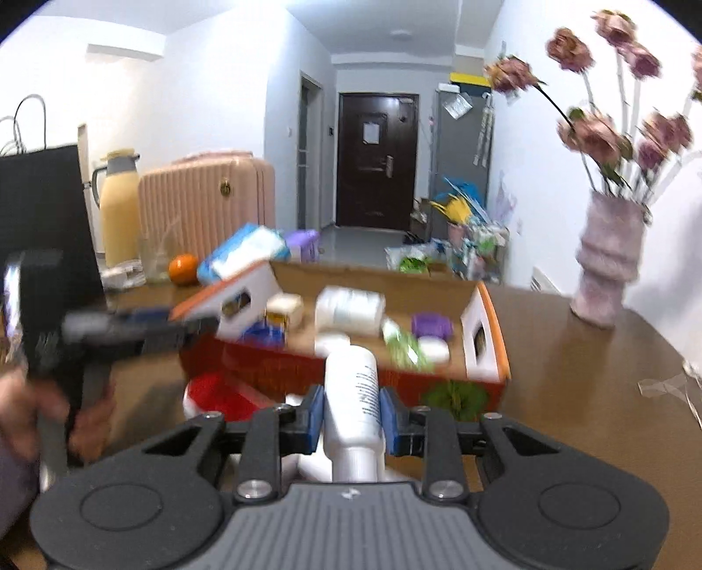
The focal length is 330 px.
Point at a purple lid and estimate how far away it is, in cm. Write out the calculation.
Position in the image: (425, 323)
Edge pixels: (411, 323), (452, 327)
Size in the image = √((452 − 411)² + (327 − 323)²) = 41 px
Actual size ≈ 5.4 cm
Distance = focal length × actual size / size in the image = 330 × 5.4 / 41 = 43.5 cm
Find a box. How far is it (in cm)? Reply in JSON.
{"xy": [469, 386], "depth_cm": 24.1}
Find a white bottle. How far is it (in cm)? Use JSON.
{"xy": [354, 448], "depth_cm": 11.5}
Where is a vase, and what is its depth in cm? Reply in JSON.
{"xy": [608, 256], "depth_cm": 42.8}
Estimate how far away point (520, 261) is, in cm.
163.9
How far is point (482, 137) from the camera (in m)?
2.474
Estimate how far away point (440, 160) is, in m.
2.673
